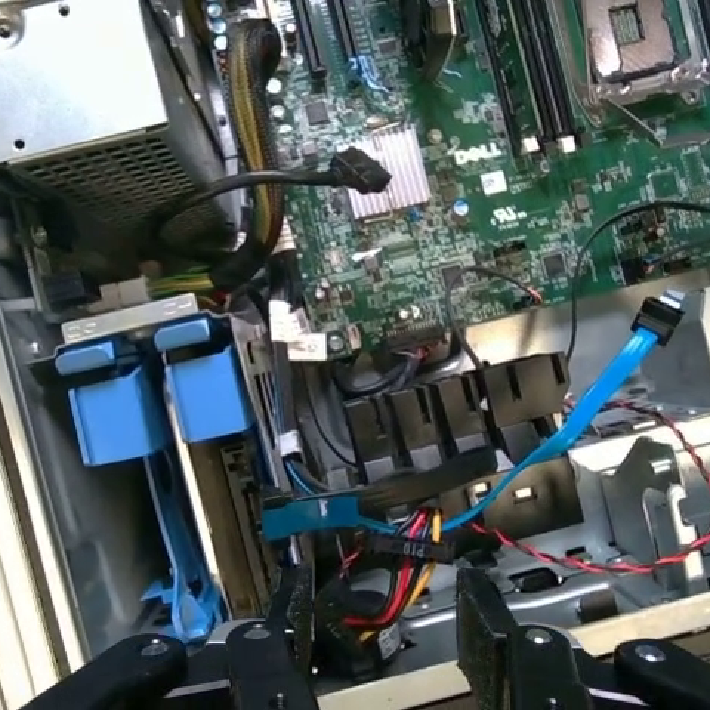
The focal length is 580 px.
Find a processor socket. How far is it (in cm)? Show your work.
Pixel: (629, 30)
Edge pixels: (589, 43), (671, 31)
Size in the image = sqrt((671 - 589)**2 + (43 - 31)**2) = 83 px
Physical size ~ 4.9 cm
Distance = focal length * physical size / size in the image = 580 * 4.9 / 83 = 34.2 cm
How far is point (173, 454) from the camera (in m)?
0.206
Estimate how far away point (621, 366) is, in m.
0.212
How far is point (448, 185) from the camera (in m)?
0.328
